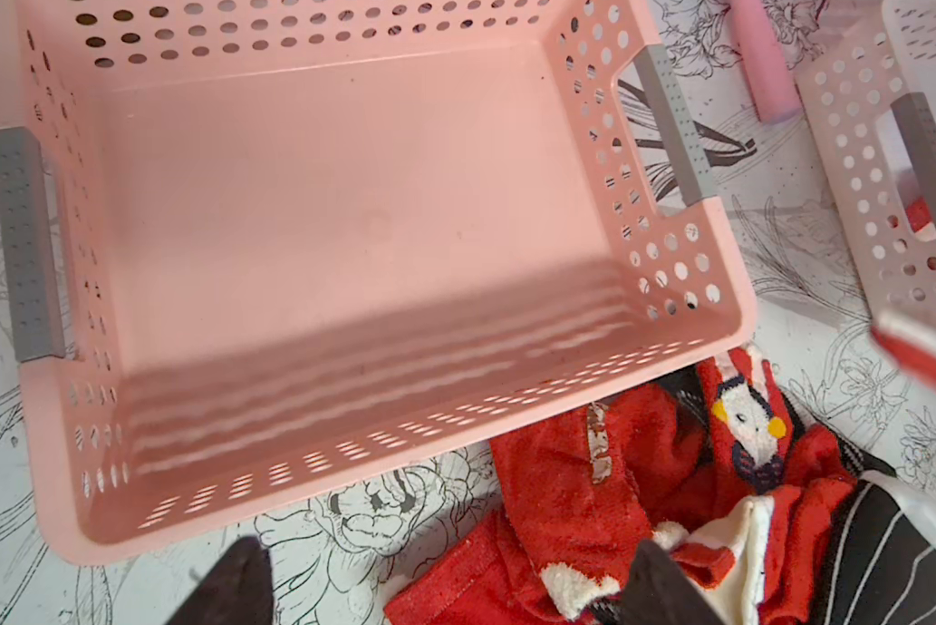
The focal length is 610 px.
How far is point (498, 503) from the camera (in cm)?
31.1
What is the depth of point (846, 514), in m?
0.30
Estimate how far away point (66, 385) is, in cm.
21.1
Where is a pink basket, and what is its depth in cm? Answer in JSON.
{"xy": [338, 202], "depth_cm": 32.7}
